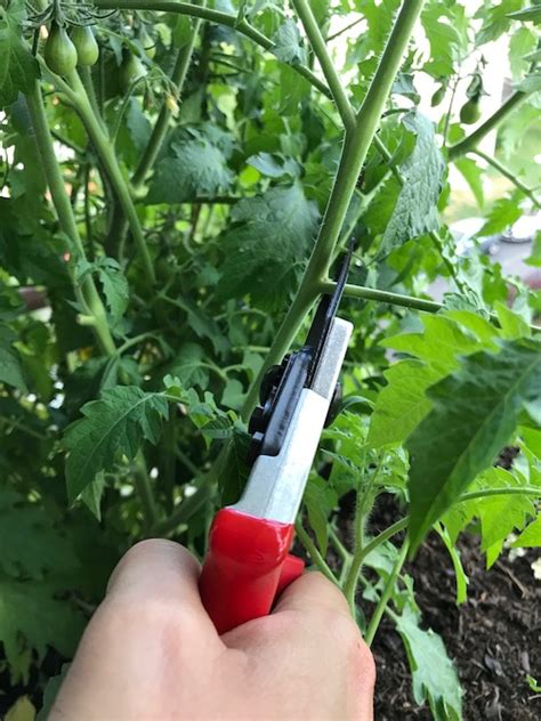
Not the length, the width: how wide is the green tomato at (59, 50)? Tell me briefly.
The green tomato at (59, 50): about 20 mm.
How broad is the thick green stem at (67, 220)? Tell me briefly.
Approximately 12 mm.
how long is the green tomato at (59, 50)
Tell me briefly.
I'd say 34 mm.
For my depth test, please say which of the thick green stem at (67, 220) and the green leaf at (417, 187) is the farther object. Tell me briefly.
The thick green stem is further away.
